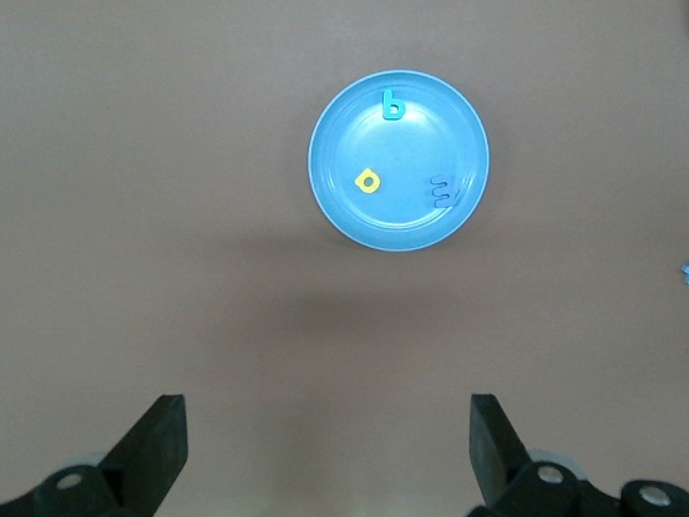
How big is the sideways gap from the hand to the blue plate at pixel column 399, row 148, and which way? Around 5.3 cm to the right.
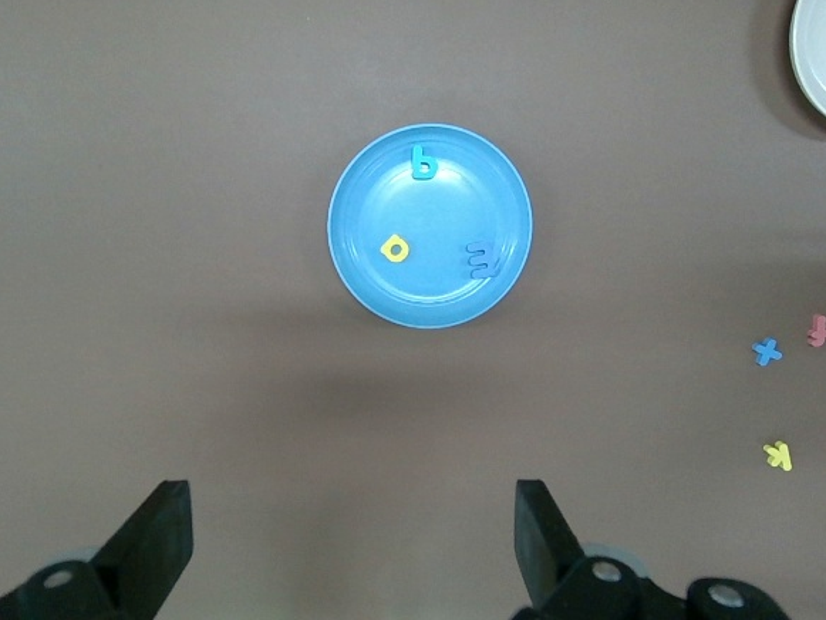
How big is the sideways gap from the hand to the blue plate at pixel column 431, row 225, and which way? Around 5.1 cm to the right.
